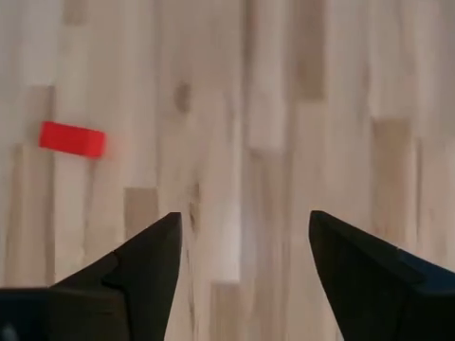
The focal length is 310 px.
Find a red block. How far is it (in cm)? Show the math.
Pixel: (67, 138)
Edges: (41, 133), (104, 146)
Span in pixels = √((104 - 41)² + (146 - 133)²) = 64 px
Real span ≈ 6.7 cm
Distance from the camera = focal length × real span / span in pixels = 310 × 6.7 / 64 = 32.5 cm
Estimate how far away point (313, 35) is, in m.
0.323
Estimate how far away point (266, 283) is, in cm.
33.0
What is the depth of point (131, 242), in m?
0.082
